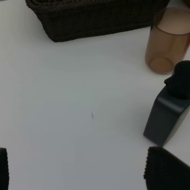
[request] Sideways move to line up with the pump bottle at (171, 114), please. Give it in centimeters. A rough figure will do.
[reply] Right 12 centimeters.
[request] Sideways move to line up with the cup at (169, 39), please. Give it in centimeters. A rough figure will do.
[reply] Right 15 centimeters.
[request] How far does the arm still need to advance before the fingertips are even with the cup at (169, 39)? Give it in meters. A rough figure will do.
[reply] Around 0.26 meters.
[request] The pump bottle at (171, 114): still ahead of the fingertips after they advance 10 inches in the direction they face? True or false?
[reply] False.
